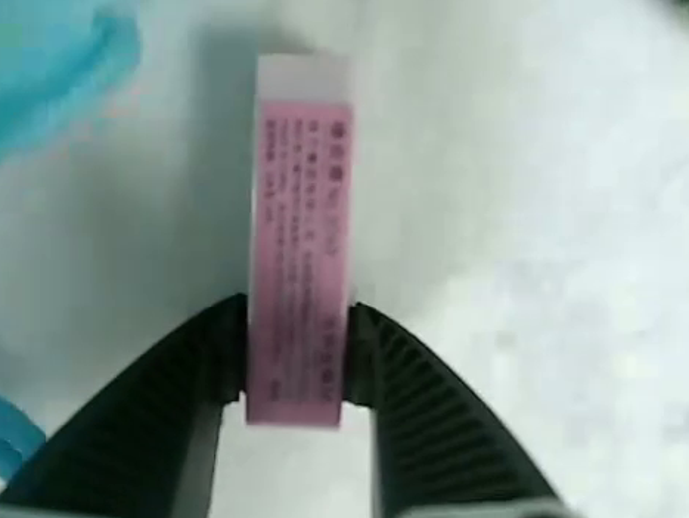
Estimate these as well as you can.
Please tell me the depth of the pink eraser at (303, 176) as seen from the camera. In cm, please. 11.3
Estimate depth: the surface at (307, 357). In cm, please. 11.7
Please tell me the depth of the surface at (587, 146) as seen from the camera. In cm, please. 11.8
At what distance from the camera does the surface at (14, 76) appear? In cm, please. 10.9
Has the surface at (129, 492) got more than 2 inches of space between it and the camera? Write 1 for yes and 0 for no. 1
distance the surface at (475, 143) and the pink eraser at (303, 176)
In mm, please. 31
